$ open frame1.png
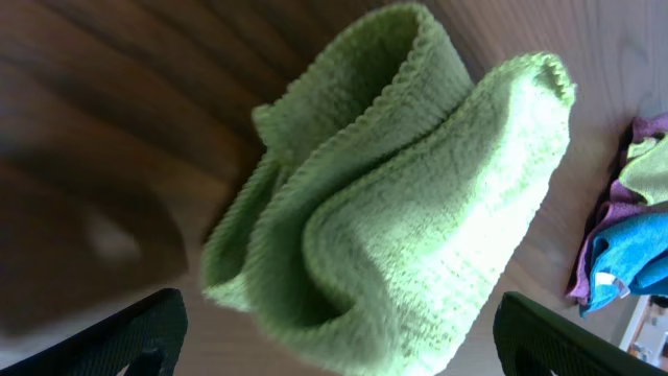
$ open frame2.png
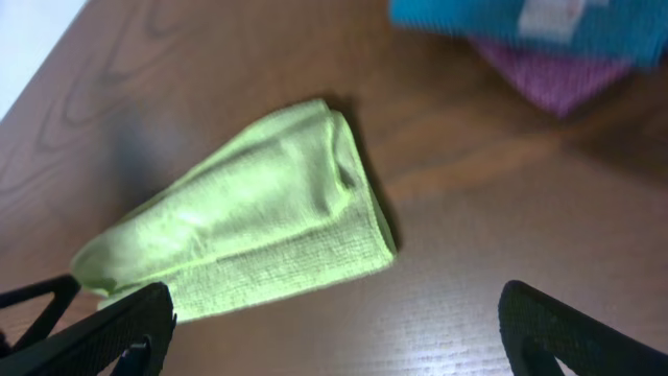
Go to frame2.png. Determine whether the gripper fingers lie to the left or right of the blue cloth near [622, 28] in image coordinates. left
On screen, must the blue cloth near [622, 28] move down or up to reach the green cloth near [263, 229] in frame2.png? down
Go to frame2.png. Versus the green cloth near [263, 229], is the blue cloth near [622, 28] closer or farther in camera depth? closer
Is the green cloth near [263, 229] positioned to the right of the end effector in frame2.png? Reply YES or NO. NO
